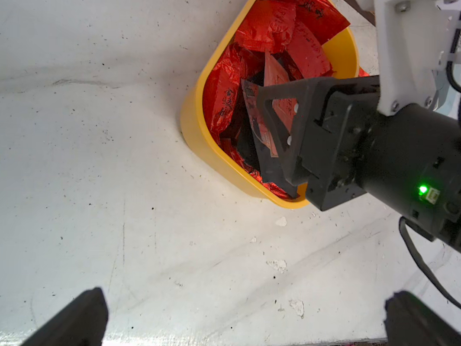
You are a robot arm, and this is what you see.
The real width of the red tea bag at x=266, y=27 is roughly 53 millimetres.
The red tea bag at x=266, y=27 is at a depth of 303 millimetres.
